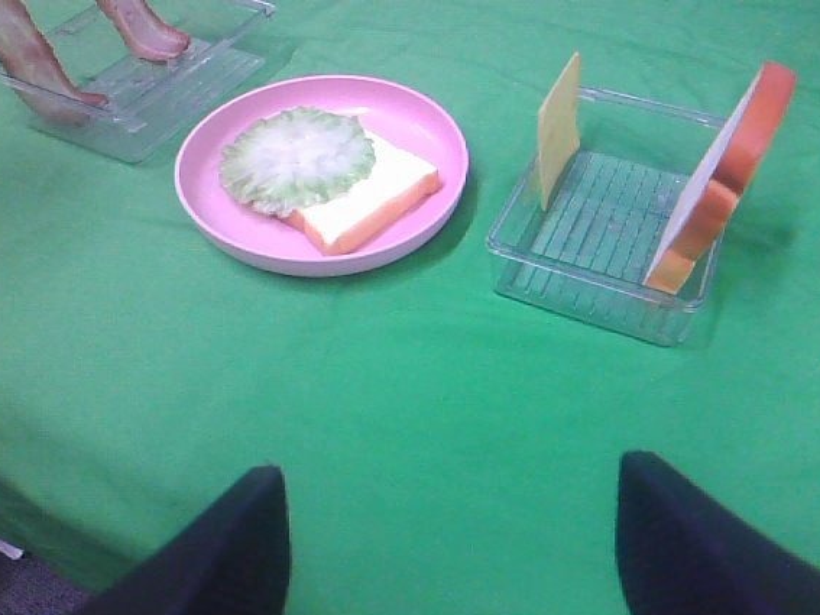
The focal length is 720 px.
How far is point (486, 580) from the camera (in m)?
0.353
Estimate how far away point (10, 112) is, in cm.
60.0
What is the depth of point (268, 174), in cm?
51.0
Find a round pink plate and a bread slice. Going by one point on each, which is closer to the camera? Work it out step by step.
Round pink plate: pixel (395, 112), depth ≈ 58.0 cm
Bread slice: pixel (337, 225), depth ≈ 48.0 cm
Comparison: 48.0 < 58.0
Closer: bread slice
